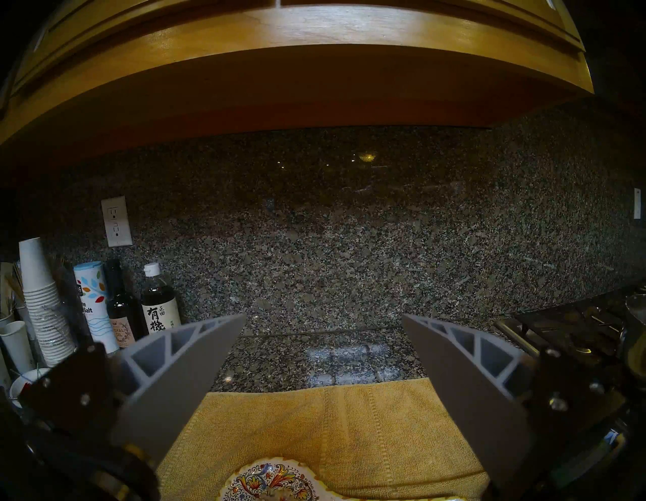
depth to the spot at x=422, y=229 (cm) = 53.3
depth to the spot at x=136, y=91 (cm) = 24.4
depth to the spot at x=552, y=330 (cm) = 43.2
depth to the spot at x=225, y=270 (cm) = 53.3
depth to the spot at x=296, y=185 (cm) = 50.4
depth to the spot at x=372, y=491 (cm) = 22.2
